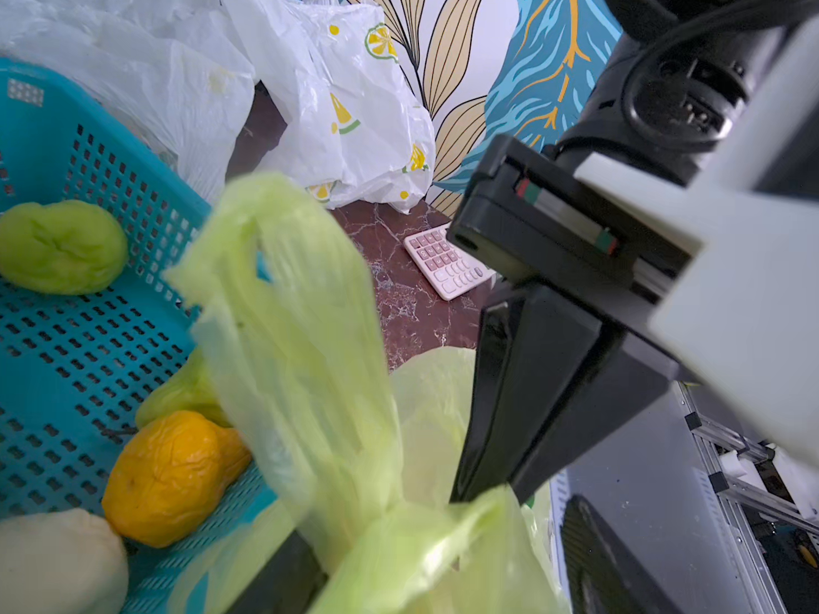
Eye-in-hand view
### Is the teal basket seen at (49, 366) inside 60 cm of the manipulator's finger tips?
Yes.

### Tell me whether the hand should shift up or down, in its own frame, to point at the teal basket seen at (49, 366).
Down.

